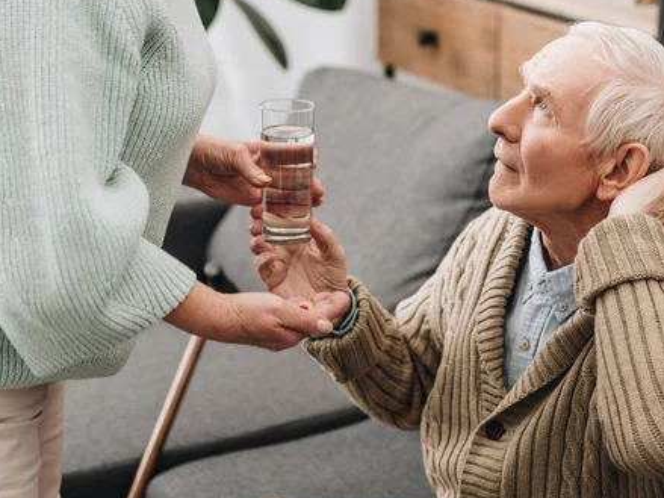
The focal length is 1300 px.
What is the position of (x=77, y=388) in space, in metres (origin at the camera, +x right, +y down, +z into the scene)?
(-0.48, 0.26, 2.46)

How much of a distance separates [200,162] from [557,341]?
21.4 inches

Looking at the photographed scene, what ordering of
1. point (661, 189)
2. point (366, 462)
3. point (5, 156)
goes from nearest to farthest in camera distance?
1. point (5, 156)
2. point (661, 189)
3. point (366, 462)

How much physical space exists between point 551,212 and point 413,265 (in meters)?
0.85

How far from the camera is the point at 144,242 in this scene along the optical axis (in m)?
1.34

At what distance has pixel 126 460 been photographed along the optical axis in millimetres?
2227

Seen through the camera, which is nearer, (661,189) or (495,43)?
(661,189)

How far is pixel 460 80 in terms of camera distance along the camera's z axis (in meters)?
3.12

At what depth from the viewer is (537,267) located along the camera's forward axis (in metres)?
1.63

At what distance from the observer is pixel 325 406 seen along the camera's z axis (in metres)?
2.39

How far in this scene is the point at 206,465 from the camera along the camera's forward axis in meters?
2.19

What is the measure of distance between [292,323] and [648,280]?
1.29ft

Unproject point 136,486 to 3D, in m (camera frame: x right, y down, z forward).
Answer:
(-0.32, 0.39, 2.17)

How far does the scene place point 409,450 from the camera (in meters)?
2.22

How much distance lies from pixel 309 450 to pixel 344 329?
599 millimetres

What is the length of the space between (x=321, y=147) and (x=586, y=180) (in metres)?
1.32

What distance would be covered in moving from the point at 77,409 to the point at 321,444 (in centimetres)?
45

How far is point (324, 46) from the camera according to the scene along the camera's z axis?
3771mm

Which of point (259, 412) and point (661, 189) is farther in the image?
point (259, 412)

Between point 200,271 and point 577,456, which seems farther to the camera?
point 200,271

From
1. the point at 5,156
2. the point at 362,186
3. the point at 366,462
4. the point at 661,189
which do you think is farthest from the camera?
the point at 362,186

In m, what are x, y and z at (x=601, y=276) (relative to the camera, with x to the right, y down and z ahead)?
(0.29, 0.03, 1.41)

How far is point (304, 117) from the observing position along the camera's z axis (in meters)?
1.61
